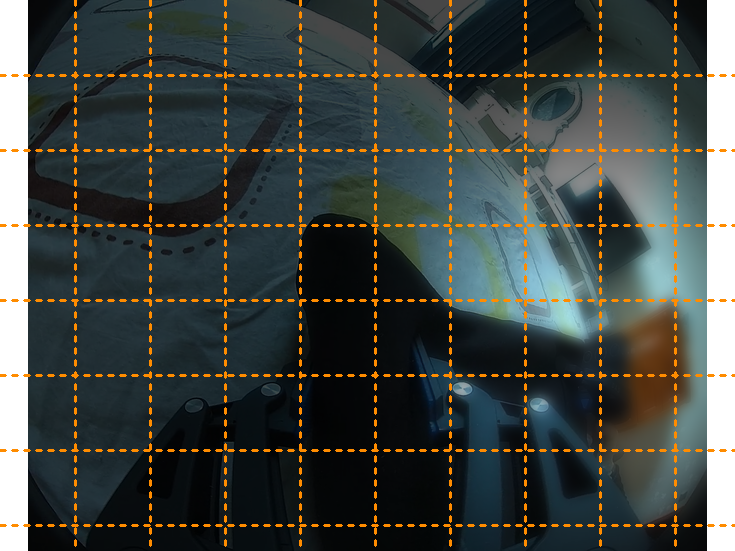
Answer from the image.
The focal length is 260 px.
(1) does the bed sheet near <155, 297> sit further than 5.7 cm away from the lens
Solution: Yes.
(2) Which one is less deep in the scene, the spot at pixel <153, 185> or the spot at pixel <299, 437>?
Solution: The spot at pixel <299, 437> is closest.
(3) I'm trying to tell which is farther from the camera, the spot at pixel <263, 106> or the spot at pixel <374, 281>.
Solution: the spot at pixel <263, 106>
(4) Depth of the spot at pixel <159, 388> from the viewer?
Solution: I'd estimate 7 cm.
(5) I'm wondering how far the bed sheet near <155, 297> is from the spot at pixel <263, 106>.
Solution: I get 20 cm.
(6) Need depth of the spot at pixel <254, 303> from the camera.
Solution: 12 cm, roughly.
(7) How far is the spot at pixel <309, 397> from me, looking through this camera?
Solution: About 8 cm from the camera.
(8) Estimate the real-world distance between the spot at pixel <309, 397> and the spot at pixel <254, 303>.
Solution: Roughly 6 cm in a straight line.
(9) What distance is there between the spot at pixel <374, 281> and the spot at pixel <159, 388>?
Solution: About 10 cm apart.
